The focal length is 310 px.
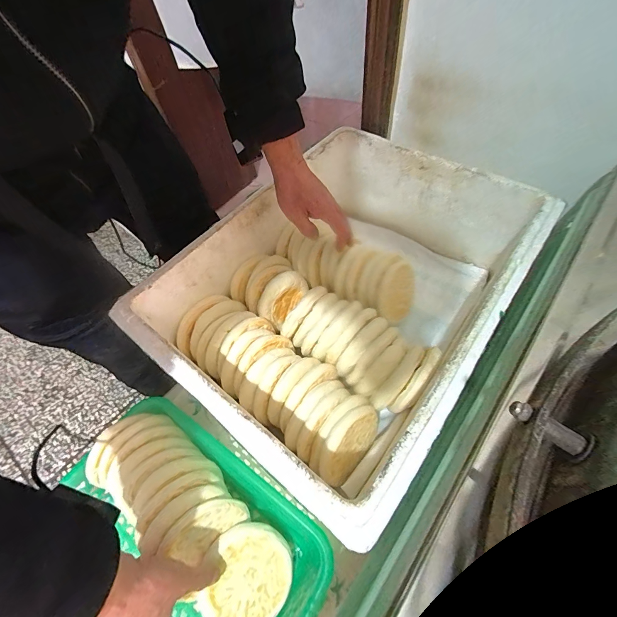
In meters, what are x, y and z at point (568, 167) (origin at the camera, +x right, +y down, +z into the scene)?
(0.554, -0.301, 0.655)

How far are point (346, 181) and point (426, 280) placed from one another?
0.927 feet

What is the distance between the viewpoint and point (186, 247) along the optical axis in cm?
46.5

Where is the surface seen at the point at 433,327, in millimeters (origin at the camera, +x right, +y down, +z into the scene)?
(240, 35, 595)

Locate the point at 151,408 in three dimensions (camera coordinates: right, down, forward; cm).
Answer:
(-24.1, 15.4, 48.4)

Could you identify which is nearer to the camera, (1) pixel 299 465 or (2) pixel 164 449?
(1) pixel 299 465

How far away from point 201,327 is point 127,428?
0.589 feet

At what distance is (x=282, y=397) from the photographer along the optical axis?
43.7 cm

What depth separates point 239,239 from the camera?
20.74 inches

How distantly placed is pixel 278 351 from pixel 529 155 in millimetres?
782

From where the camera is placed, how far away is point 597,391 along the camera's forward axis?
0.188 meters

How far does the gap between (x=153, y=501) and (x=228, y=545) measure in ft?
0.370

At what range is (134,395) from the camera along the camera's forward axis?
1.008 m

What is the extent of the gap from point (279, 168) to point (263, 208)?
123mm

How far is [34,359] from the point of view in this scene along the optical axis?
110.9 centimetres

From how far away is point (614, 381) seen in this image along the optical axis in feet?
0.597

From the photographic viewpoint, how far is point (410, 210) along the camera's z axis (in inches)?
26.14

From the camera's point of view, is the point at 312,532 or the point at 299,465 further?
the point at 312,532

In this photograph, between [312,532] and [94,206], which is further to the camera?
[94,206]

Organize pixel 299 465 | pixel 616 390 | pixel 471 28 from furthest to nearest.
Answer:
pixel 471 28 > pixel 299 465 > pixel 616 390

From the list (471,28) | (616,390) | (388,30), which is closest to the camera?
(616,390)

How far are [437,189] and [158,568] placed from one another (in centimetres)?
68.7

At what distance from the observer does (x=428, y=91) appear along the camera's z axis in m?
0.538
